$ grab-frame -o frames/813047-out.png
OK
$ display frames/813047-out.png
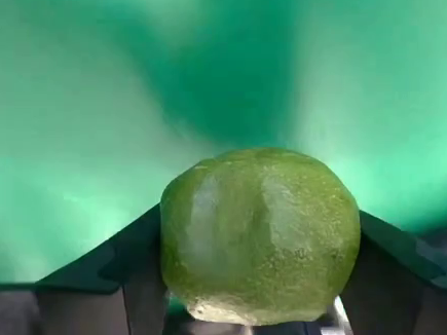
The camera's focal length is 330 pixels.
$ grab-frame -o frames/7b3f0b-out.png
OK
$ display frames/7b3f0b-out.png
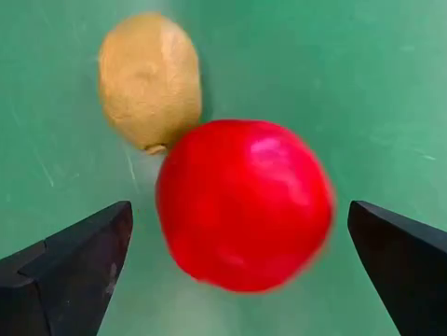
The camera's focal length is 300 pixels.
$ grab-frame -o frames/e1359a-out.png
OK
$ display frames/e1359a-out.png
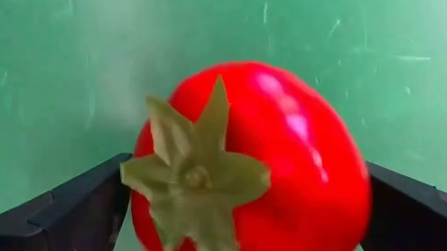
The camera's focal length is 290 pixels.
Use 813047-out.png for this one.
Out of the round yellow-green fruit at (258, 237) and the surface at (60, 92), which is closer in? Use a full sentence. Between the round yellow-green fruit at (258, 237) and the surface at (60, 92), the one closer to the camera is the round yellow-green fruit at (258, 237).
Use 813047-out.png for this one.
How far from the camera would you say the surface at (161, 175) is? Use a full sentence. Seen from the camera, the surface at (161, 175) lies at a depth of 128 millimeters.
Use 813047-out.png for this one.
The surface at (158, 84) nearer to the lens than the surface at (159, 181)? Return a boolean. true
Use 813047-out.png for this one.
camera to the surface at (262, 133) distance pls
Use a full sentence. Seen from the camera, the surface at (262, 133) lies at a depth of 116 millimeters.
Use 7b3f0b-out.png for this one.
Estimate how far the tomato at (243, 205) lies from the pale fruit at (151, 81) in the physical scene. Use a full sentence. Going straight from the pale fruit at (151, 81) to the tomato at (243, 205) covers 62 millimeters.
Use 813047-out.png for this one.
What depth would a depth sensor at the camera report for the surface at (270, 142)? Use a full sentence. The distance between the camera and the surface at (270, 142) comes out to 119 millimeters.
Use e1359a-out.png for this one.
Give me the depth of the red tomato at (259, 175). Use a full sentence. The red tomato at (259, 175) is at a depth of 67 millimeters.
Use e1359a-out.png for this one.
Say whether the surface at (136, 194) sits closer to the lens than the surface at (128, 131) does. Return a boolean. true
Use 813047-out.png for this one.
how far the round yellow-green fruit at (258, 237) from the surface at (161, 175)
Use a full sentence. The real-world distance between the round yellow-green fruit at (258, 237) and the surface at (161, 175) is approximately 66 millimeters.
